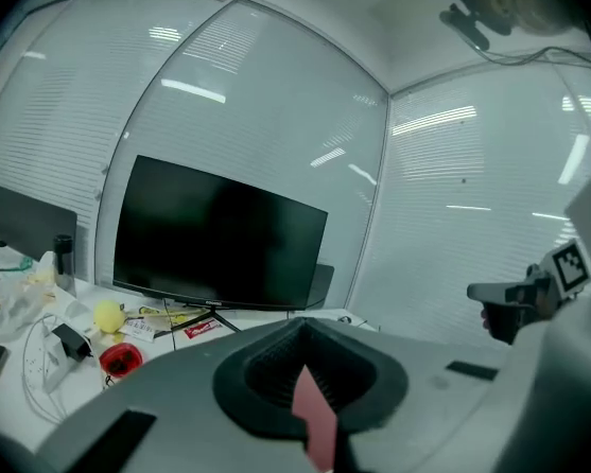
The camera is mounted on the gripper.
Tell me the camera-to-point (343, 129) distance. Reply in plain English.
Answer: The z-distance from the camera to point (343, 129) is 29.9 inches.
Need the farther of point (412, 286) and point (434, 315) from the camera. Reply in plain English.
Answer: Between point (434, 315) and point (412, 286), the one that lies farther from the camera is point (412, 286).
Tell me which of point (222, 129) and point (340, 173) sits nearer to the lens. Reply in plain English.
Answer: Of point (222, 129) and point (340, 173), the one in front from the camera's view is point (222, 129).
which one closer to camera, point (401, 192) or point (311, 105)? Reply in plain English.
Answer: Of point (311, 105) and point (401, 192), the one nearer the lens is point (311, 105).
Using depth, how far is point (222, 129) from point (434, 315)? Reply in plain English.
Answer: The distance of point (222, 129) from point (434, 315) is about 45.2 inches.
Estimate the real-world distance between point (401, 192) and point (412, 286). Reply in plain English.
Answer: Measured point to point, point (401, 192) and point (412, 286) are 20.1 inches apart.
